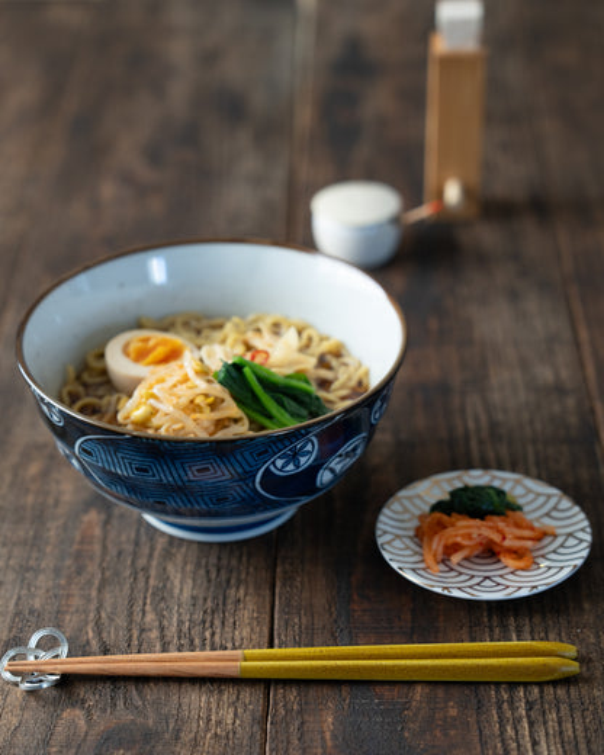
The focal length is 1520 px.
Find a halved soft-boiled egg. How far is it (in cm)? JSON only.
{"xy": [141, 354], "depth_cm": 73.9}
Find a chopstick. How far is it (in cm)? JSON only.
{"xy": [337, 664], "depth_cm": 61.2}
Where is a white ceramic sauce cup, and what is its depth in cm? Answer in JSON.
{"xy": [357, 222], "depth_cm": 89.4}
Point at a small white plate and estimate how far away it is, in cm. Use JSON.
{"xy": [487, 565], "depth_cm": 65.6}
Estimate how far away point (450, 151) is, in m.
0.952
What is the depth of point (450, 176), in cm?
96.1
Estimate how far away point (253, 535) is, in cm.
68.8
